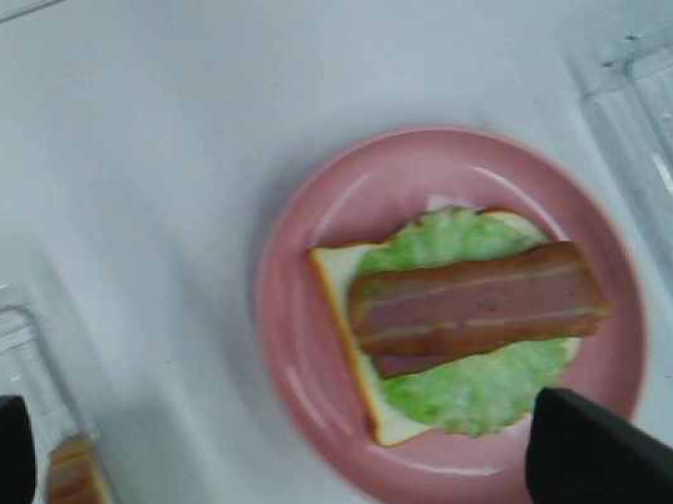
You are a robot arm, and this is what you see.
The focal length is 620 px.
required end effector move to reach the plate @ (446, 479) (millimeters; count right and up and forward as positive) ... [+91, -148, +168]
